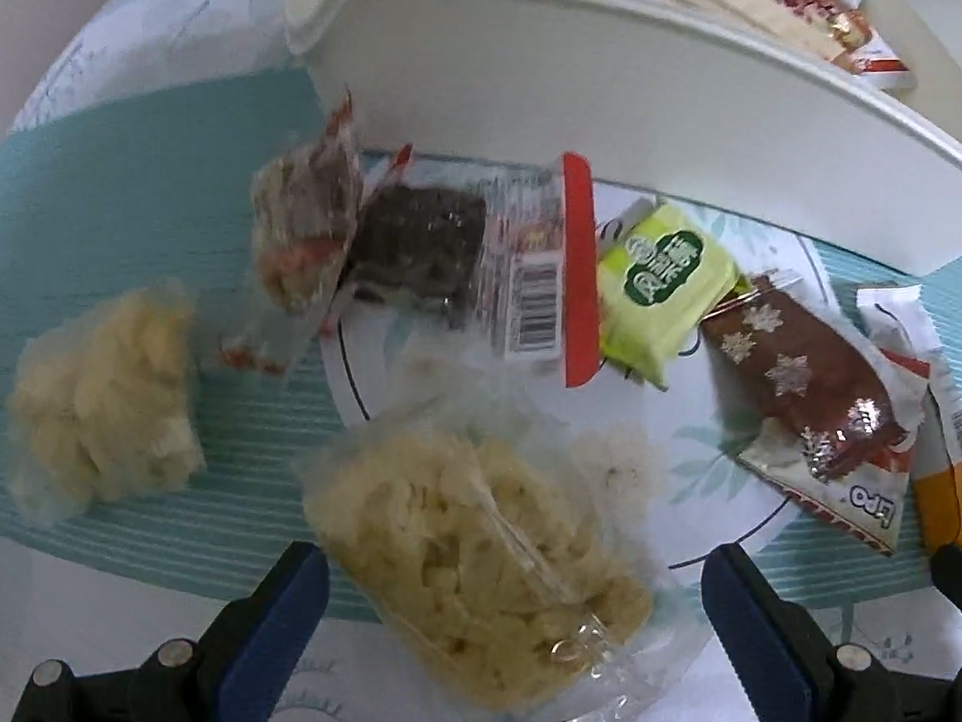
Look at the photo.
Q: In a horizontally flipped copy of this photo, which side would the lime-green packet at (665, 291) be on compared with the dark seaweed-like pack, right or left?
1: right
2: left
A: 2
Q: To centre the lime-green packet at (665, 291) by trimming the frame, which side should I trim, right or left?
1: right
2: left
A: 2
Q: To shift a digital zoom from framing the dark seaweed-like pack to framing the brown packet at (800, 373), which horizontal direction must the view pan in the image, right or left?
1: left
2: right
A: 2
Q: If detections are sorted by top-left-origin y in ascending order, which comes first, the dark seaweed-like pack or the brown packet at (800, 373)?
1: the dark seaweed-like pack
2: the brown packet
A: 1
